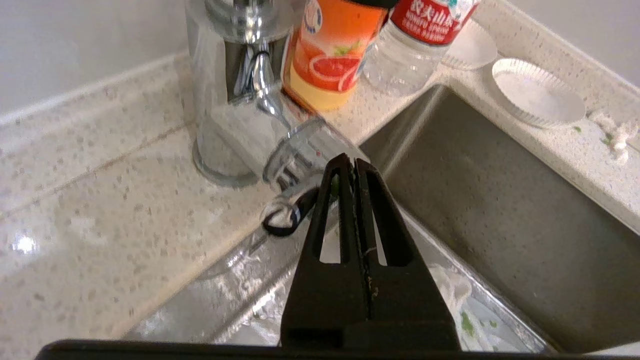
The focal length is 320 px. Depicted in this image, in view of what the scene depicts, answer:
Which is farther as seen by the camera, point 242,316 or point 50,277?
point 242,316

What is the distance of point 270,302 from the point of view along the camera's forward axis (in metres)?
0.39

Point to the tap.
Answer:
[239,95]

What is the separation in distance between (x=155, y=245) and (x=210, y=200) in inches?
1.55

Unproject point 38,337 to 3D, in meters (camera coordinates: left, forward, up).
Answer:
(0.125, 0.140, -0.069)

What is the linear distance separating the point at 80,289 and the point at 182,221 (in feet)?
0.18

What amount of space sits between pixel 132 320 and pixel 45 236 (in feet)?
0.20

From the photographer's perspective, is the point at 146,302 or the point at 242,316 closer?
the point at 146,302

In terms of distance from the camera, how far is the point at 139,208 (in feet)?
0.59

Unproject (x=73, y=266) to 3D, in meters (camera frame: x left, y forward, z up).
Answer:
(0.124, 0.158, -0.043)

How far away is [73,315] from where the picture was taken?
148 mm

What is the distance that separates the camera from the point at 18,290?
0.15 metres

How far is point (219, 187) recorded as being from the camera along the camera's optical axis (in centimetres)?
20.3

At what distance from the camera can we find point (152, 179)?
7.54 inches

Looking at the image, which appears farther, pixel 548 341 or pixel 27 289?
pixel 548 341

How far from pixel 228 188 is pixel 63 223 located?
0.09m

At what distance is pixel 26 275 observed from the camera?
150 millimetres

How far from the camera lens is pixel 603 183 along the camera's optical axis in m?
0.31
